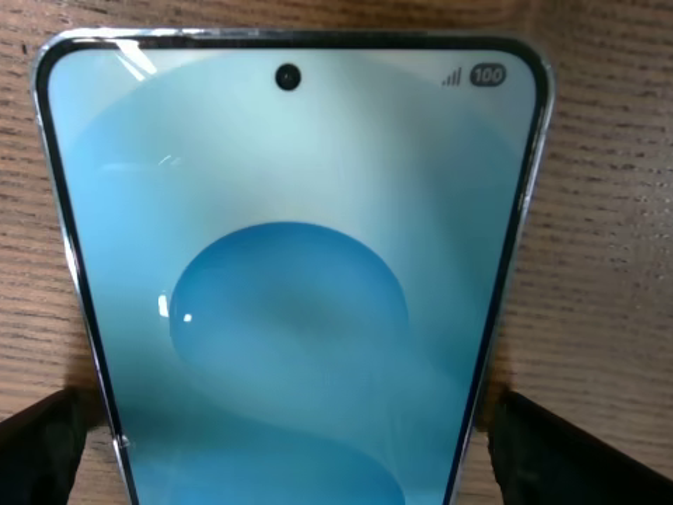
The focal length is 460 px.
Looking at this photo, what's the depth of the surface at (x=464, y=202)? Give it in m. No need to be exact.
It's 0.08 meters away.
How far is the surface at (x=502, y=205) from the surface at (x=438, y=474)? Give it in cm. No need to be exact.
That's roughly 6 centimeters.
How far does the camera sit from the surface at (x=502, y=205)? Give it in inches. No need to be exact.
Somewhere near 3 inches.
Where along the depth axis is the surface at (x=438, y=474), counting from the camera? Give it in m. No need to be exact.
Its depth is about 0.11 meters.
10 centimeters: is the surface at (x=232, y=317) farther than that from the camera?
no
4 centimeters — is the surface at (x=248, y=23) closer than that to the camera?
no
